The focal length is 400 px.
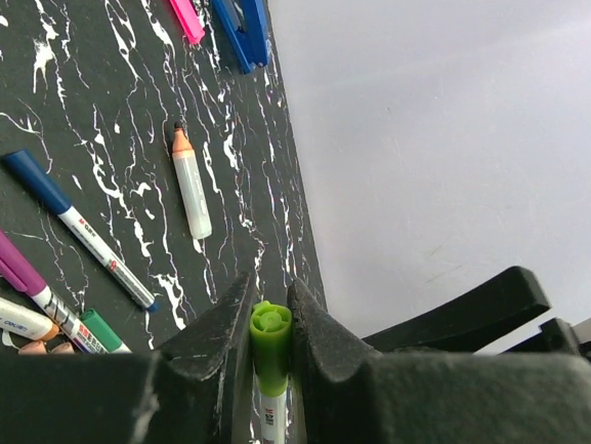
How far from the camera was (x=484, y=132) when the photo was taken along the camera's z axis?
62.7cm

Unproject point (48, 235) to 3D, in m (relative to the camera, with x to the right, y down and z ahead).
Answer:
(-0.143, 0.008, 0.225)

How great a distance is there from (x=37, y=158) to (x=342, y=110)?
0.533 meters

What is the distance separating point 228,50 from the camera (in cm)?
48.2

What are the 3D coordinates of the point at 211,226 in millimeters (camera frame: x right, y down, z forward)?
(-83, 4, 394)

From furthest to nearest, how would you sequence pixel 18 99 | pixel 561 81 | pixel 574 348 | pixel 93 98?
pixel 561 81, pixel 93 98, pixel 18 99, pixel 574 348

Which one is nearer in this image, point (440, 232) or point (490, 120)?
point (490, 120)

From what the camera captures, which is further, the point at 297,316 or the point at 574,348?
the point at 574,348

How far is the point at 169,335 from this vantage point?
1.026 feet

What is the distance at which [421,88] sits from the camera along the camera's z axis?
0.641 metres

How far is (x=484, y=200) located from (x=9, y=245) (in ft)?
2.081

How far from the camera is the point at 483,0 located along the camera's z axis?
0.596 meters

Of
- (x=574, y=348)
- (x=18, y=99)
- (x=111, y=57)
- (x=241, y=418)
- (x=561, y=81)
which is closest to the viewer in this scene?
(x=241, y=418)

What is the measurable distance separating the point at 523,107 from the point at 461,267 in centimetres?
26.1

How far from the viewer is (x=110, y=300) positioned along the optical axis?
0.261 metres

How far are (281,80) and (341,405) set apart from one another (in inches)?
25.73

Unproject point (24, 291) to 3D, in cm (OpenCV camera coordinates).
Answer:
(-14.1, 3.6, 19.9)

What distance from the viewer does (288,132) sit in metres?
0.648

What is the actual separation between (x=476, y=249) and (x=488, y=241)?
21mm

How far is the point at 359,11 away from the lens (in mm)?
648

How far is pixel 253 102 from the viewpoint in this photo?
53.4 centimetres

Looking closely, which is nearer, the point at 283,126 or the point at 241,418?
the point at 241,418

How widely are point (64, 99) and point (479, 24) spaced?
1.921 feet
